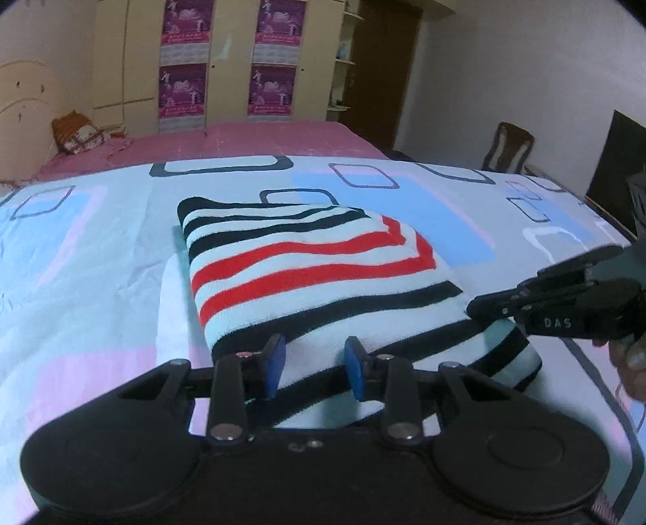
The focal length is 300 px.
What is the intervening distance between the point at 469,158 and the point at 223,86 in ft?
7.614

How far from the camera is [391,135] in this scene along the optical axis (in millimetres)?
3295

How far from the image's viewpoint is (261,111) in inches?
89.20

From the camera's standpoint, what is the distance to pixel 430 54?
8.308 ft

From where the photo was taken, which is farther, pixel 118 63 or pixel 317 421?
pixel 118 63

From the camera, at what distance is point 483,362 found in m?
0.174

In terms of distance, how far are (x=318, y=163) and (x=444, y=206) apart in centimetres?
23.9

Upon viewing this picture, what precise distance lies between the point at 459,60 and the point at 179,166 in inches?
123.75

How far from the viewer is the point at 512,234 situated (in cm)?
43.5

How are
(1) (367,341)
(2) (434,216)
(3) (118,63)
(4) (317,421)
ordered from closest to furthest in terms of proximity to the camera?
(4) (317,421)
(1) (367,341)
(2) (434,216)
(3) (118,63)

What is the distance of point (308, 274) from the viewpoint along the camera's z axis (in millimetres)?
199

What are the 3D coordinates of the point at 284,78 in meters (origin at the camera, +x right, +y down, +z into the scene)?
(-0.277, -1.660, 2.140)

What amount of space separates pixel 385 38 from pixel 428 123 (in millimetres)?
1096

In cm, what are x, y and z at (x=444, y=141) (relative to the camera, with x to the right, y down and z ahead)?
(134.2, -140.0, 275.1)

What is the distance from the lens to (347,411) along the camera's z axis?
125 mm

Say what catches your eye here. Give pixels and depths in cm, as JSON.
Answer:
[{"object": "pink sheet", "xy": [263, 141], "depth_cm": 143.3}, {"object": "patterned bed cover", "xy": [81, 283], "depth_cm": 20.5}, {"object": "white knitted garment", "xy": [315, 267], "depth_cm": 20.7}, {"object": "chair", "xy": [509, 150], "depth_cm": 202.9}]

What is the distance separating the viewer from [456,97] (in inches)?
95.25

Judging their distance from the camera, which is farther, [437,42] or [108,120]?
[437,42]
